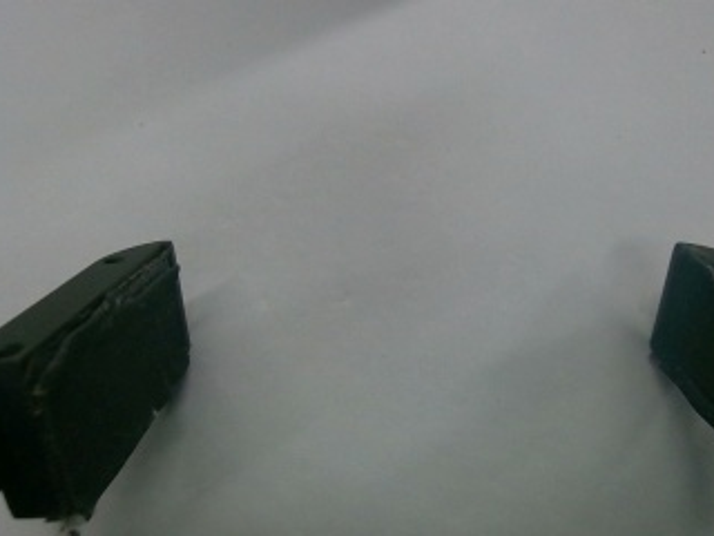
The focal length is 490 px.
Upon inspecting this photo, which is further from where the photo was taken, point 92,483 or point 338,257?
point 338,257

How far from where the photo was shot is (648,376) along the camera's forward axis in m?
0.093

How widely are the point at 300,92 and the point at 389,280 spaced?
0.056m

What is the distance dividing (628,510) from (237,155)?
111 millimetres

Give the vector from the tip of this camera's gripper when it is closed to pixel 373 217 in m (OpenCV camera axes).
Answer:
(-0.008, -0.007, 0.003)

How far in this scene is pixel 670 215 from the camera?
106 mm

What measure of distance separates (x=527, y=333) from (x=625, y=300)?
0.023 meters

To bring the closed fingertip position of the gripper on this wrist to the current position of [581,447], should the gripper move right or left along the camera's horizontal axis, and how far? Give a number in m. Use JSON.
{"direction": "right", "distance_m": 0.030}

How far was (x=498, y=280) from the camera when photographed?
0.102 metres

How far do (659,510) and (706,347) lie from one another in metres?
0.034

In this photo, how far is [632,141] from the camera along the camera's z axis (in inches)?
4.48

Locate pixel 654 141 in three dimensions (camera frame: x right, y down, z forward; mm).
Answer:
(73, -31, 114)

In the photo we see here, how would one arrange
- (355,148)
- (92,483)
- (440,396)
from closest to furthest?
1. (92,483)
2. (440,396)
3. (355,148)

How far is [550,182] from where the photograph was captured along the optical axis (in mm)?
111

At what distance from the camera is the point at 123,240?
0.366 feet

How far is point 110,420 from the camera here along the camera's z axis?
7.0 centimetres

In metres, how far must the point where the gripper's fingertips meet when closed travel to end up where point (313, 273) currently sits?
0.022

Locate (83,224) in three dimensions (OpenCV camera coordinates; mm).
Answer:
(-62, -10, 114)

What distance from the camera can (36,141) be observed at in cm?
12.3

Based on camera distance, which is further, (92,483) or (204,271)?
(204,271)

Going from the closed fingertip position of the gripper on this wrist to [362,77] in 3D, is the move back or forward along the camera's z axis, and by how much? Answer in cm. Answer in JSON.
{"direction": "forward", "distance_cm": 1.9}

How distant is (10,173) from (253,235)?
62 mm

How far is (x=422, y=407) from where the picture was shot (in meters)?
0.094

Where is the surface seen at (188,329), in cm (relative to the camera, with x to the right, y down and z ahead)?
(-3.5, 1.3, 10.2)

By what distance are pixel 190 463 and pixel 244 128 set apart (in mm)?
77

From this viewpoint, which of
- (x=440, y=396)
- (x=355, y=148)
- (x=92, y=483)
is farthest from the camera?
(x=355, y=148)

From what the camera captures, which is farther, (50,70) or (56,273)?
(50,70)
